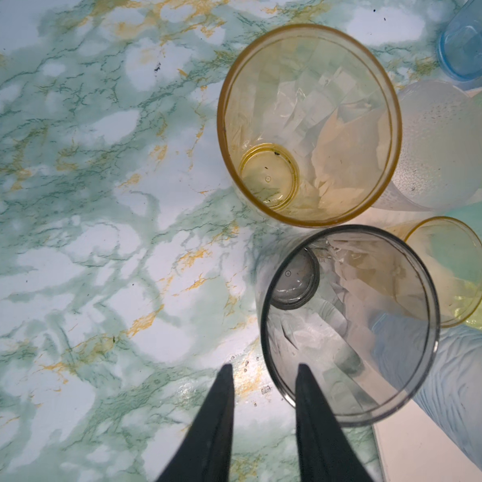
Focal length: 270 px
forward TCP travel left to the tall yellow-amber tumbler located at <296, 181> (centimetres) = 18
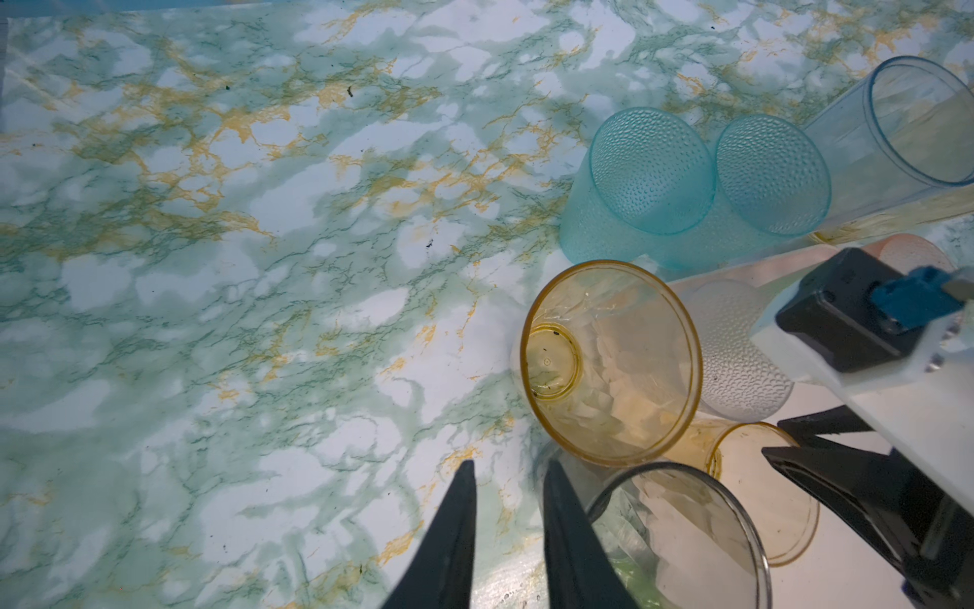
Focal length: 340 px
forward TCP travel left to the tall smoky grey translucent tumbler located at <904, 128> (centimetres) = 19
